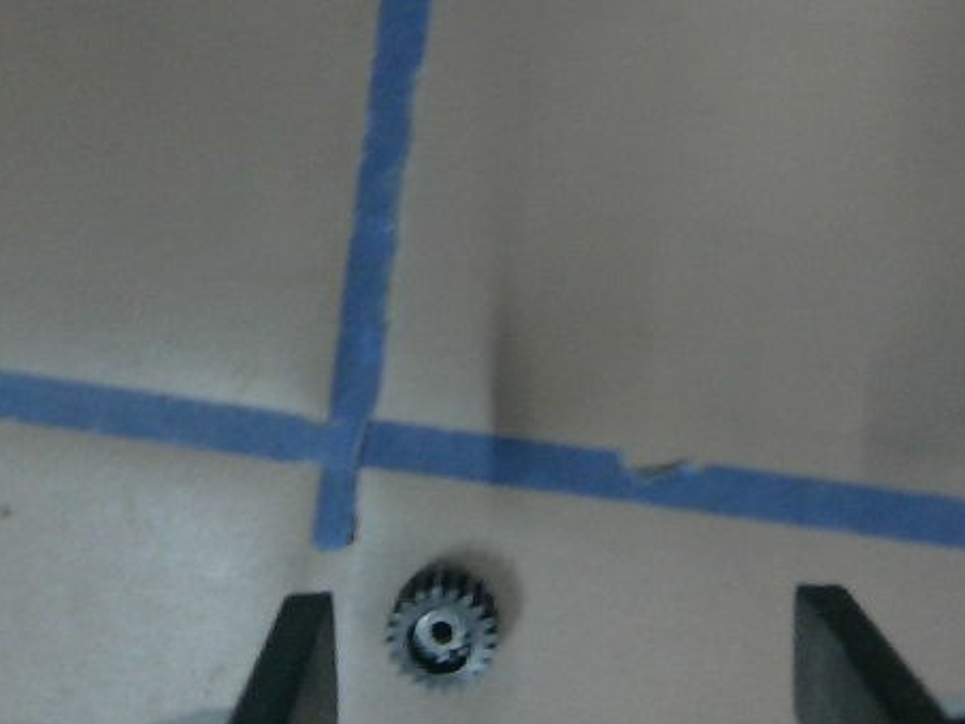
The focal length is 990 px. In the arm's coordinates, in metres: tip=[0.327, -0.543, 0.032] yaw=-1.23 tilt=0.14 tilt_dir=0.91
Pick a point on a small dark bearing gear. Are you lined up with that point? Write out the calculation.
Small dark bearing gear: pixel (444, 622)
Spot straight below the gripper: (562, 558)
Error right in the image ~ -0.024 m
Error up in the image ~ -0.013 m
Image right, in the arm's axes = (cos(yaw), sin(yaw)) = (cos(-1.23), sin(-1.23)) = (0.334, -0.942)
Image up, in the arm's axes = (-sin(yaw), cos(yaw)) = (0.942, 0.334)
Move = error right * image right + error up * image up = -0.024 * (0.334, -0.942) + (-0.013) * (0.942, 0.334) = (-0.020, 0.018) m
Goal = tip + move = (0.327, -0.543) + (-0.020, 0.018) = (0.307, -0.525) m
Length of the move = sqrt((-0.020)**2 + 0.018**2) = 0.027 m
Lined up (within 0.02 m)? 0.027 >= 0.02, so no
